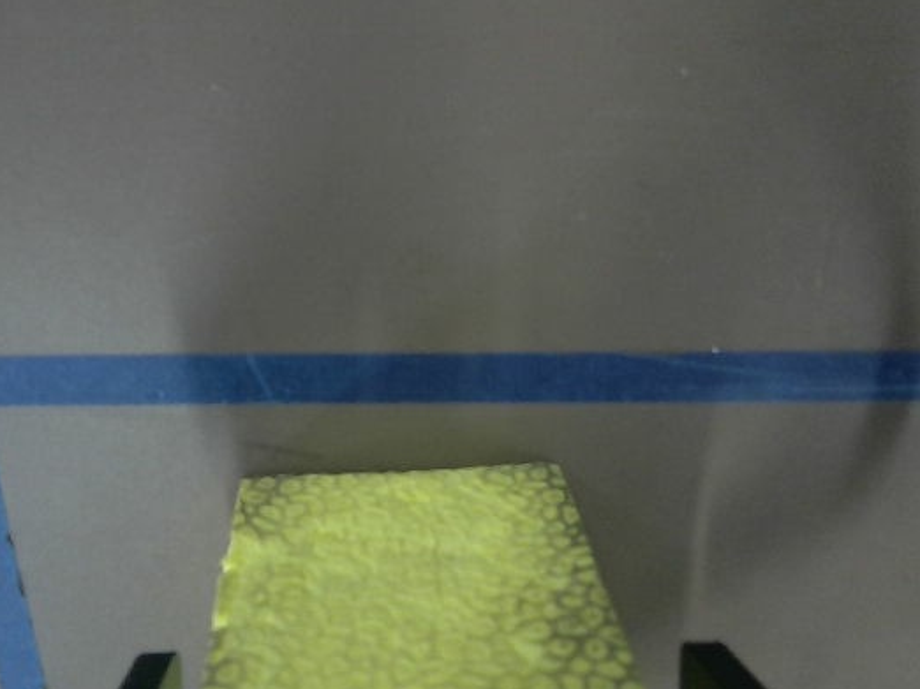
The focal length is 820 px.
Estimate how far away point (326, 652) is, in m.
0.115
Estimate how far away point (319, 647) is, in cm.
11.6
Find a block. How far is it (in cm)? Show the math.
Position in the image: (422, 626)
Edges: (212, 622), (619, 622)
Apparent size = 619 - 212 = 407 px
True size: about 5.9 cm
Distance from the camera = focal length * true size / apparent size = 820 * 5.9 / 407 = 11.9 cm
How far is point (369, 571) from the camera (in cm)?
12.9
